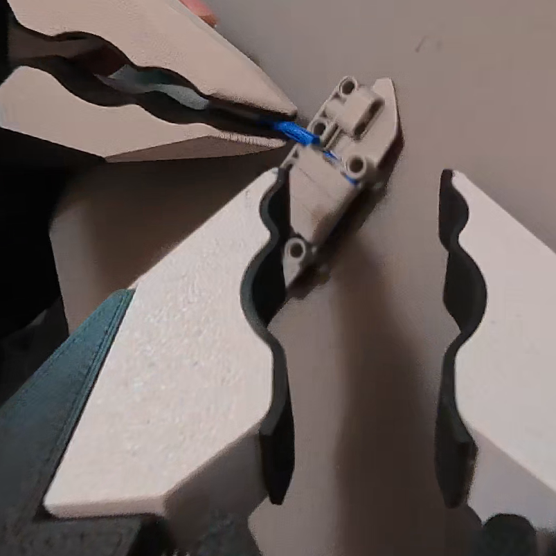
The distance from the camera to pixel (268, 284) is 10.5 centimeters.
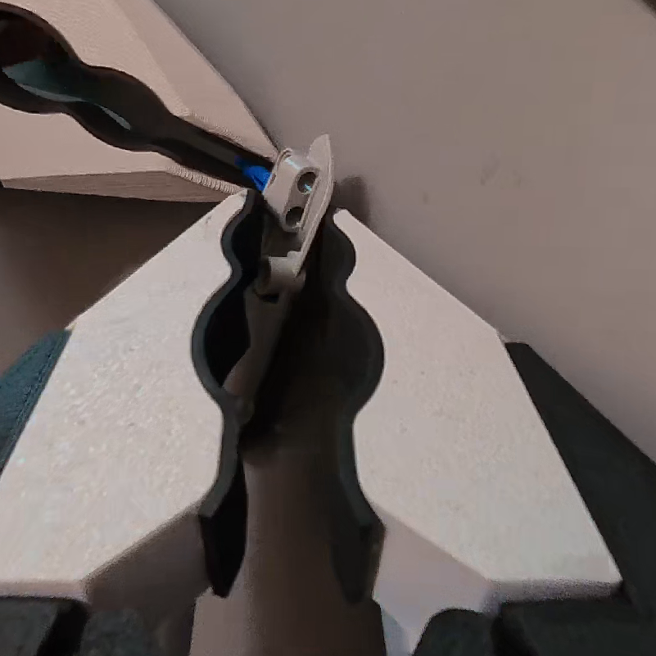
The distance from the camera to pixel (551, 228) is 12.6 centimeters.
